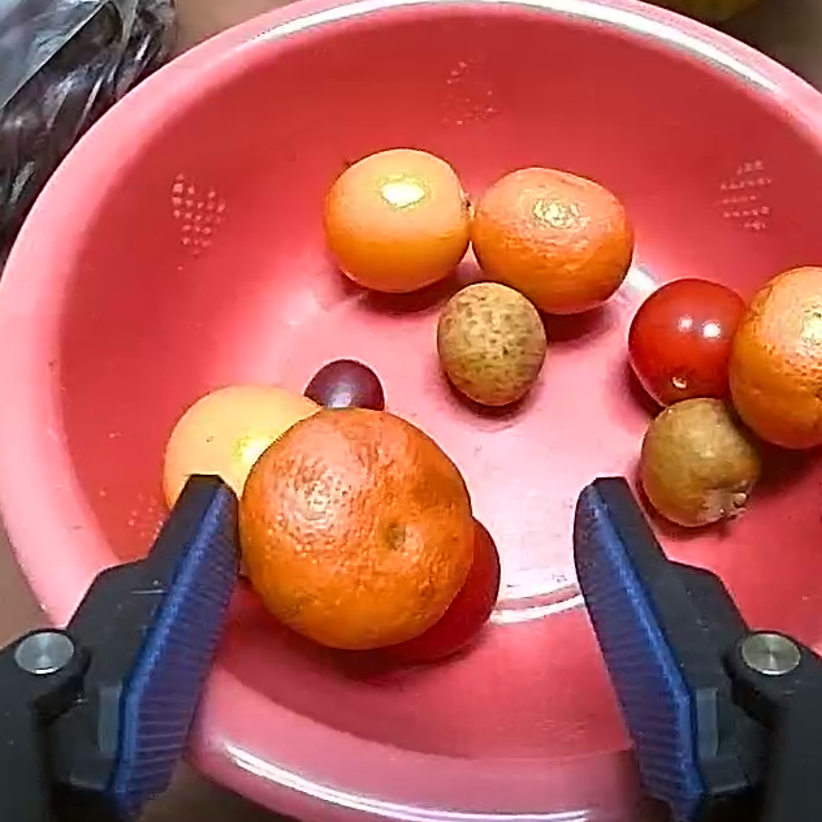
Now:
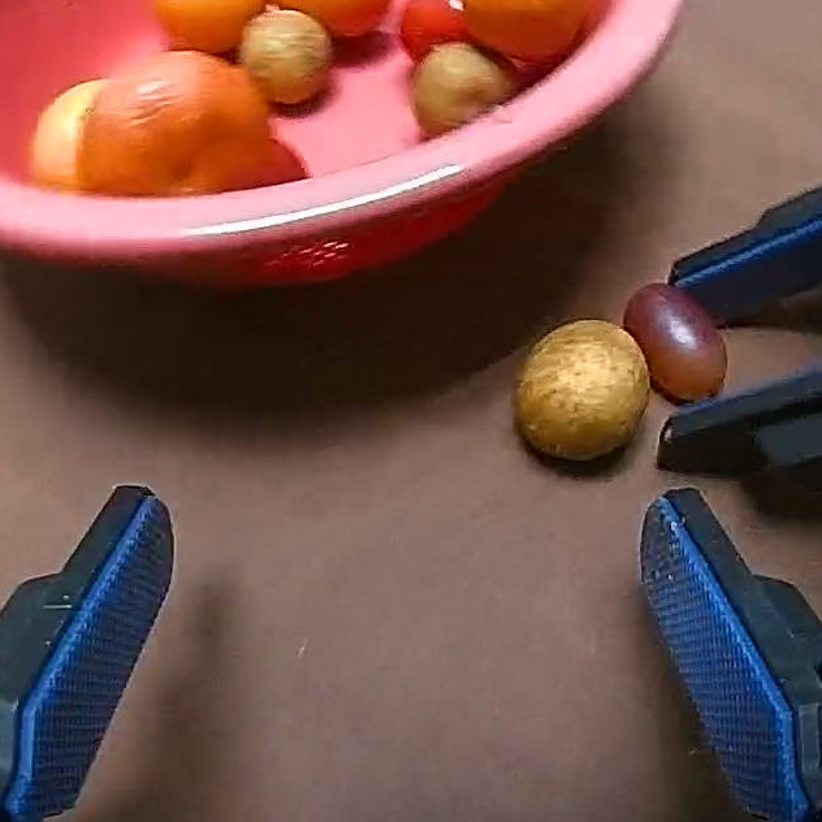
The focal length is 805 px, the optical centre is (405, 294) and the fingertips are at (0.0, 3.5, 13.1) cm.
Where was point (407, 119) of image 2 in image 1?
[624, 448]
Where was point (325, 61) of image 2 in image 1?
[539, 364]
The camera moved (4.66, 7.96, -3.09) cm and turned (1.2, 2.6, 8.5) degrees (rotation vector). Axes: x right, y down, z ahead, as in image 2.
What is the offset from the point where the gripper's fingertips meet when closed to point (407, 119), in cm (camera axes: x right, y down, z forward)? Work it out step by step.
Match in image 1: (624, 448)
Lens distortion: small
Without the rotation = (624, 448) rotated by (-1.2, -2.6, -8.5) degrees = (607, 432)
Parallax in y = 432 - 119 = 313 px
Pixels from centre = 432 - 294 = 138 px
Depth = (focal length * move down - pixels from centre * move ahead) / parallax = (805 * 7.96 - 138 * (-3.09)) / 313 = (6407.8 - (-426.42)) / 313 = 6834.22 / 313 = 21.8 cm
Right of the camera = (x - centre x) * depth / focal length = (407 - 405) * 21.8 / 805 = 0.1 cm
Down from the camera = (y - centre y) * depth / focal length = (119 - 294) * 21.8 / 805 = -4.7 cm
From the fingertips = (right, down, depth) - fingertips = (0.1, -4.7, 21.8) - (0.0, 3.5, 13.1) = (0.1, -8.2, 8.7) cm
Between the fingers? no
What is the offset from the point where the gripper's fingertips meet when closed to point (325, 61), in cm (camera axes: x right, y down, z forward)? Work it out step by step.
Match in image 1: (539, 364)
Lens distortion: small
Without the rotation = (539, 364) rotated by (-1.2, -2.6, -8.5) degrees = (512, 363)
Parallax in y = 363 - 61 = 302 px
Pixels from centre = 363 - 294 = 69 px
Depth = (focal length * move down - pixels from centre * move ahead) / parallax = (805 * 7.96 - 69 * (-3.09)) / 302 = (6407.8 - (-213.21)) / 302 = 6621.01 / 302 = 21.9 cm
Right of the camera: about -2.3 cm
Down from the camera: about -6.5 cm
From the fingertips = (right, down, depth) - fingertips = (-2.3, -6.5, 21.9) - (0.0, 3.5, 13.1) = (-2.3, -10.0, 8.8) cm
Between the fingers? no
